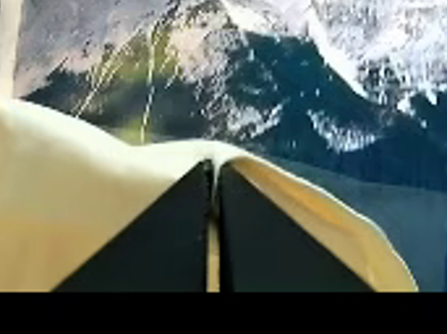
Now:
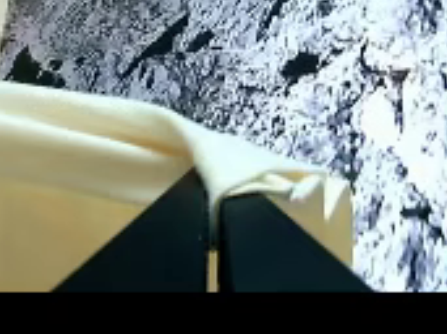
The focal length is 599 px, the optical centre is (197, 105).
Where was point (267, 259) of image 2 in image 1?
on the gripper
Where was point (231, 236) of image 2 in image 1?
on the gripper
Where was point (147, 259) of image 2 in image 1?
on the gripper
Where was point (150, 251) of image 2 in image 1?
on the gripper
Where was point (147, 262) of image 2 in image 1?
on the gripper
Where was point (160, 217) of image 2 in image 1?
on the gripper
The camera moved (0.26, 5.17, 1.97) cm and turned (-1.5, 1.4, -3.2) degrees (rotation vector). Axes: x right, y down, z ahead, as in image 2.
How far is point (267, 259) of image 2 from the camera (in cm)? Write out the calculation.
Same point in image 1: it moves with the camera, so can't triangulate
Estimated depth: about 10.7 cm
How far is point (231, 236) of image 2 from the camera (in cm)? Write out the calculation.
Same point in image 1: it moves with the camera, so can't triangulate
Estimated depth: about 12.2 cm
